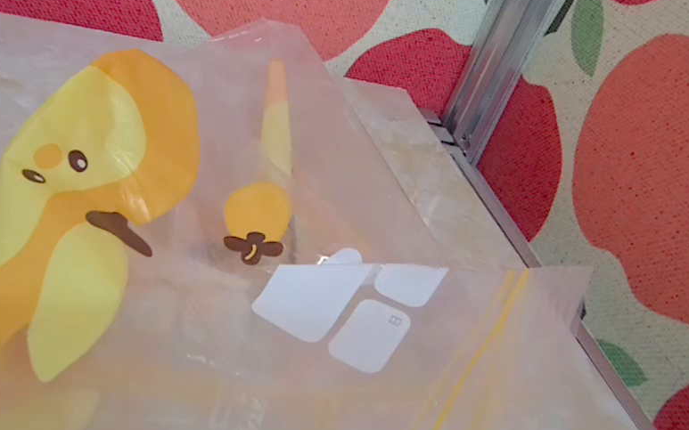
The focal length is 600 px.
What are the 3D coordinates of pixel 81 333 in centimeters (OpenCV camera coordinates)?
(-7.3, 3.0, 15.6)

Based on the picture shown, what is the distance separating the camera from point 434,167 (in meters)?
0.433

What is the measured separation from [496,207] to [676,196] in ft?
0.371

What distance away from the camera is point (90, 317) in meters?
0.157

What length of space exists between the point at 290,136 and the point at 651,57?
26.4 centimetres

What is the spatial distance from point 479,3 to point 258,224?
1.222ft

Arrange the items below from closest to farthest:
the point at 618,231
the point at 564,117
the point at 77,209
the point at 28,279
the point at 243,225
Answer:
the point at 28,279, the point at 77,209, the point at 243,225, the point at 618,231, the point at 564,117

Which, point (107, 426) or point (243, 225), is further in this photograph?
point (243, 225)

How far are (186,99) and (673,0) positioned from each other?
0.335 meters

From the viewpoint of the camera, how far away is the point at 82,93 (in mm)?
199

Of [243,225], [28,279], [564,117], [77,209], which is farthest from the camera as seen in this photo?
[564,117]

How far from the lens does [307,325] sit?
0.205 m

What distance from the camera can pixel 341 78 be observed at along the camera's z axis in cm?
50.8

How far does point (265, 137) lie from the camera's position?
284 millimetres

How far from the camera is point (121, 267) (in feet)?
0.564

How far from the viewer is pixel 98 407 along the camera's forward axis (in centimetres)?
19.7

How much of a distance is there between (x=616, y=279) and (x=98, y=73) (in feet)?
1.173

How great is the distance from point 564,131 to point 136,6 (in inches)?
13.38

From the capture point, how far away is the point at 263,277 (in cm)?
22.7

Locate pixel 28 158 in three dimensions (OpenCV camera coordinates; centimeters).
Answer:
(-10.4, -1.7, 18.3)

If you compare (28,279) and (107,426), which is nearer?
(28,279)

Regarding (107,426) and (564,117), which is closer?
(107,426)

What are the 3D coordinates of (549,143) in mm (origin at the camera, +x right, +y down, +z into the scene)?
(156, -52, 500)
